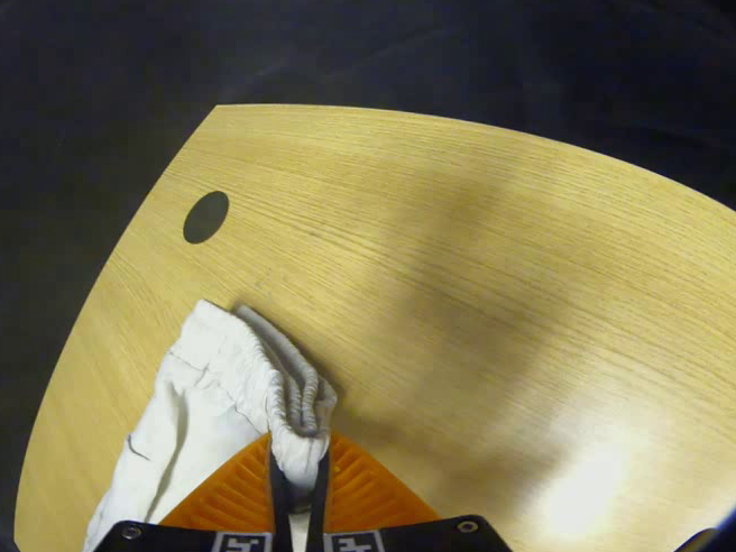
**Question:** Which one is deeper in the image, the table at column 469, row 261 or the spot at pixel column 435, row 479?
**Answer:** table at column 469, row 261

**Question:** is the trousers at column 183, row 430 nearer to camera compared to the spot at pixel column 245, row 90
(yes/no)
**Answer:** yes

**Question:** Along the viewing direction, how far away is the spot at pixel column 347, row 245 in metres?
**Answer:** 0.238

